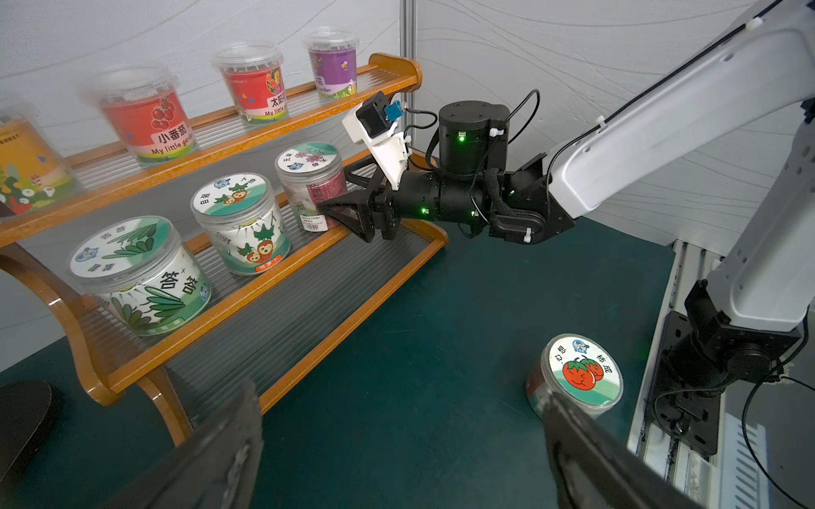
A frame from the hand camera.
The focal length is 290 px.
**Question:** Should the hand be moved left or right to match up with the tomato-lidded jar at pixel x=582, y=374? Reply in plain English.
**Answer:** Compared with the jaws, the tomato-lidded jar at pixel x=582, y=374 is off to the right.

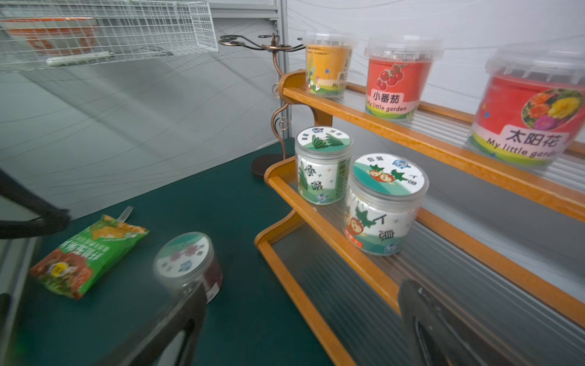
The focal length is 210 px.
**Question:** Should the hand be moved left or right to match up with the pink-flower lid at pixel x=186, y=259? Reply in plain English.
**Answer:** Compared with the jaws, the pink-flower lid at pixel x=186, y=259 is off to the left.

